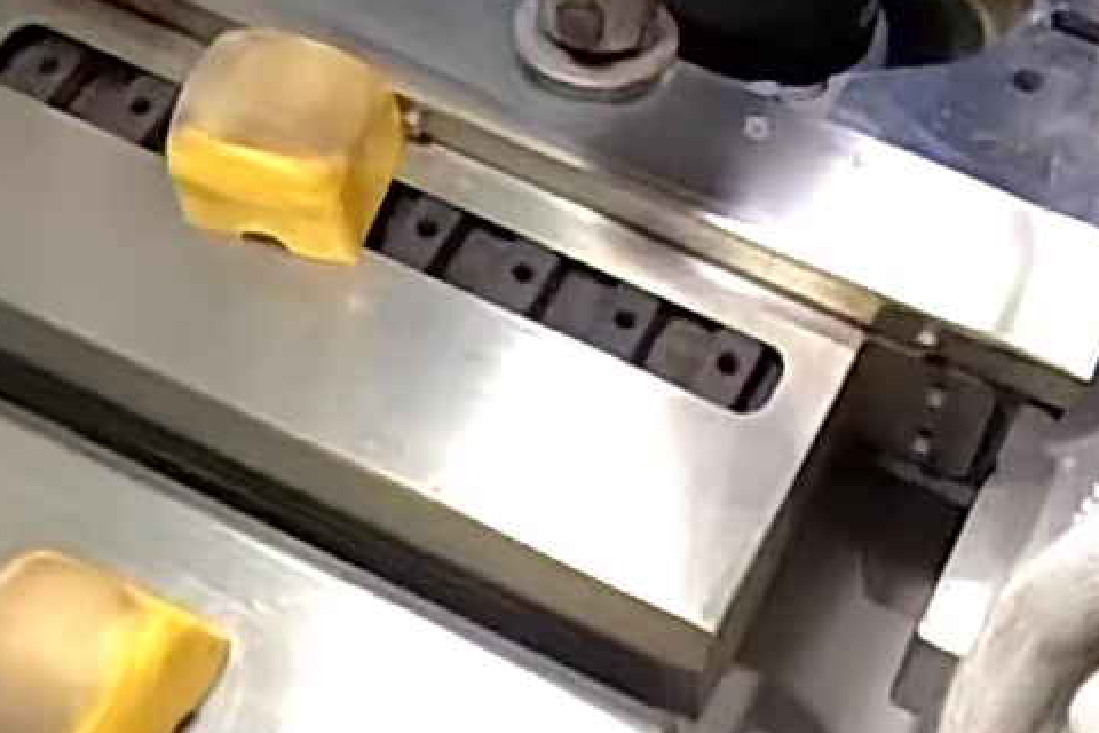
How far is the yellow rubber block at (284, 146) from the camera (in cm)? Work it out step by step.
Opposite edges: (173, 110), (397, 173)
Actual size ≈ 8.1 cm
Size in the image = √((397 − 173)² + (173 − 110)²) = 233 px
Focal length ≈ 1620 px
Distance from the camera = focal length × actual size ÷ size in the image = 1620 × 8.1 ÷ 233 = 56.3 cm
